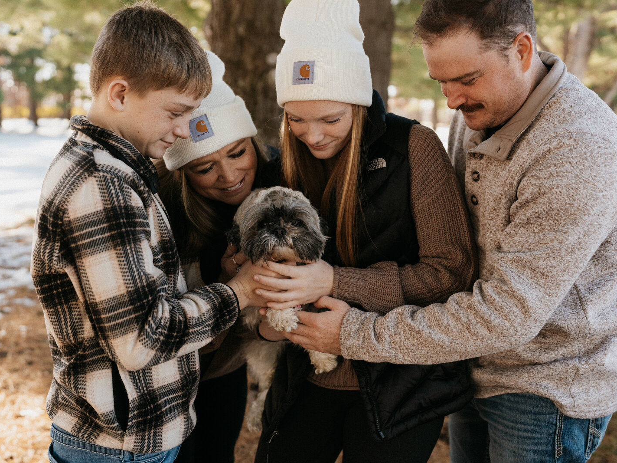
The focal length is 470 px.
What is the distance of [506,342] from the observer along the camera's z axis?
2.06m

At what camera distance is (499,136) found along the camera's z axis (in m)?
2.16

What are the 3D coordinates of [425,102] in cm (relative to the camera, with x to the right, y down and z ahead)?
(1046, -1155, 4245)

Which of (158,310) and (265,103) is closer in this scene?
(158,310)

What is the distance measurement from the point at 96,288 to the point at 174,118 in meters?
0.80

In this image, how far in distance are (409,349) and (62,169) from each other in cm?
164

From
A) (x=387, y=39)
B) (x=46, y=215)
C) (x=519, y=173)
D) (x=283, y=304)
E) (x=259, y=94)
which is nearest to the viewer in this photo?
(x=46, y=215)

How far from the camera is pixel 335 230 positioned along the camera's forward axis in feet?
8.86

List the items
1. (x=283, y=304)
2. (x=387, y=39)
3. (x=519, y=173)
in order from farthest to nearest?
(x=387, y=39)
(x=283, y=304)
(x=519, y=173)

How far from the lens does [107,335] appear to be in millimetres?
1769

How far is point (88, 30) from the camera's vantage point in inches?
427

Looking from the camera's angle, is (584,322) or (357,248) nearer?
(584,322)

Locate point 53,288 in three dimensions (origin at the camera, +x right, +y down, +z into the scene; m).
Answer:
(-0.99, 0.22, 1.83)

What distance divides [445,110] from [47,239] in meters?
49.4

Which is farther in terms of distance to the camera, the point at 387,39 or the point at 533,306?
the point at 387,39

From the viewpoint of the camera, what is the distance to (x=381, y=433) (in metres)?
2.28

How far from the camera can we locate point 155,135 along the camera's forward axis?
202 centimetres

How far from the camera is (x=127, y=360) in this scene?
179 cm

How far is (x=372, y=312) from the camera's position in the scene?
2.39 m

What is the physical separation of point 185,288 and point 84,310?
1.55ft

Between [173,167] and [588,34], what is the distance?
14.2 meters

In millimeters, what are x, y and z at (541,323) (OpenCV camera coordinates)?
(981, 389, 2003)

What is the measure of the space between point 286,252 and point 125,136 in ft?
3.07
